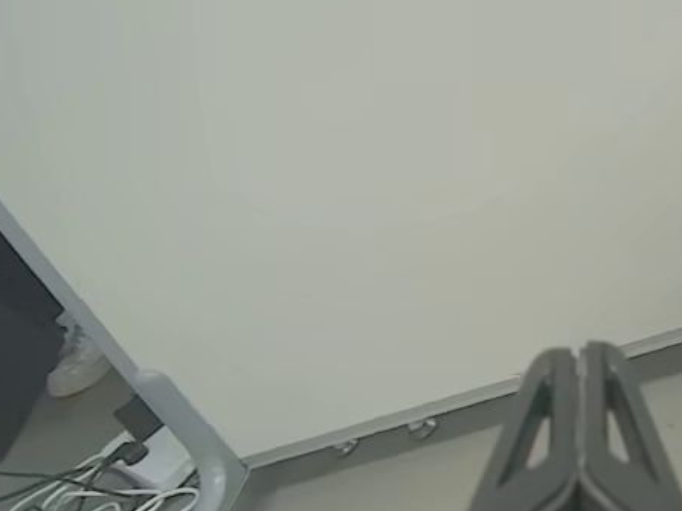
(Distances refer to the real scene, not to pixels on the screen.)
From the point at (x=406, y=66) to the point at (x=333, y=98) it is 79 mm.
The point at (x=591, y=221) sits 752 mm from the camera.
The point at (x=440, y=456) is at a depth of 947 mm.
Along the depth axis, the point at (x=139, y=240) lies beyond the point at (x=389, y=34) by 177 mm.
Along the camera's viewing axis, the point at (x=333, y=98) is 756 mm out.
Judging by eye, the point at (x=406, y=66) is 721 mm from the camera.
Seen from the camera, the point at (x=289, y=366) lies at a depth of 935 mm.
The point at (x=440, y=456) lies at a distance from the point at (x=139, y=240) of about 426 mm.
